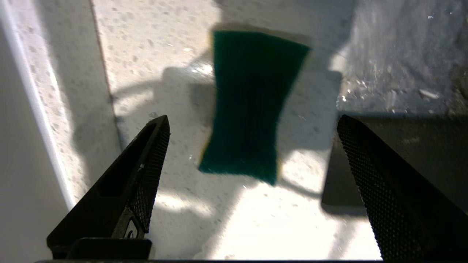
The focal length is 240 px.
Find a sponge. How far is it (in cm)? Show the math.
Position in the image: (238, 147)
Opposite edges: (236, 174), (262, 33)
Apparent size = √((262 - 236)² + (174 - 33)²) = 143 px
Physical size ≈ 8.9 cm
Depth = focal length × physical size / apparent size = 240 × 8.9 / 143 = 14.9 cm
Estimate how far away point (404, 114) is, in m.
0.36
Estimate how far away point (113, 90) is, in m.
0.16
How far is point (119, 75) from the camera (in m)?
0.16
